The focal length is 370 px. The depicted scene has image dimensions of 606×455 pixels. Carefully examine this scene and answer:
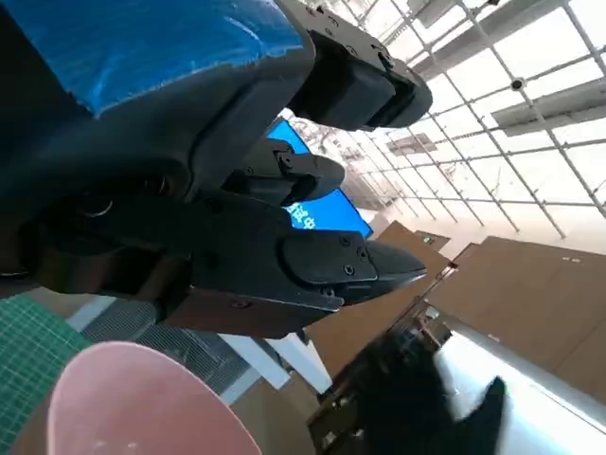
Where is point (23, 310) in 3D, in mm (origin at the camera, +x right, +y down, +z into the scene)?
(-258, 74, 340)

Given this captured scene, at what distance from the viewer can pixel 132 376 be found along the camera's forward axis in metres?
0.27

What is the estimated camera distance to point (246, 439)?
30.0 centimetres

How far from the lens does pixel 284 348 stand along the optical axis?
40.41 inches

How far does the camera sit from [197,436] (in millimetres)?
304

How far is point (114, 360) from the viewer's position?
247mm

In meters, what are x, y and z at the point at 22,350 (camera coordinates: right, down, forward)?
(-0.232, 0.100, 0.305)

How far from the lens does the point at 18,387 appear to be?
0.905ft

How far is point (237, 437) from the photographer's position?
11.87 inches

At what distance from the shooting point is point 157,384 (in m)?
0.29

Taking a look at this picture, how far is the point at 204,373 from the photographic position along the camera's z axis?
4.085 ft

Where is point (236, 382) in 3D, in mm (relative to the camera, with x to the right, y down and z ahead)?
(-221, 513, 1247)
